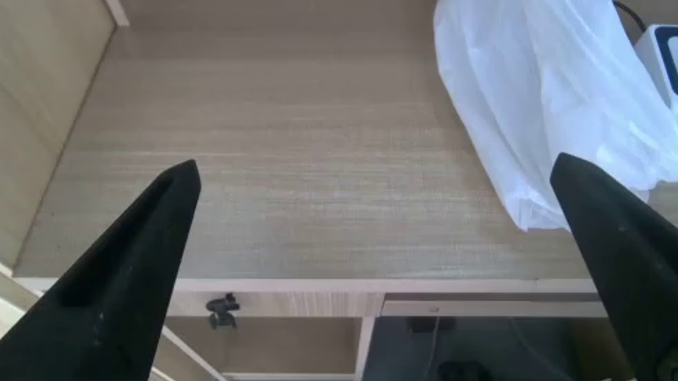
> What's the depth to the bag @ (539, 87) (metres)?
0.359
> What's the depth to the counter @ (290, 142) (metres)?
0.431
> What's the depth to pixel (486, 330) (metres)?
1.006
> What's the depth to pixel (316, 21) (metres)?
0.535
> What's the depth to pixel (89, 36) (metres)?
0.459
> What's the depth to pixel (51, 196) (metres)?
0.390
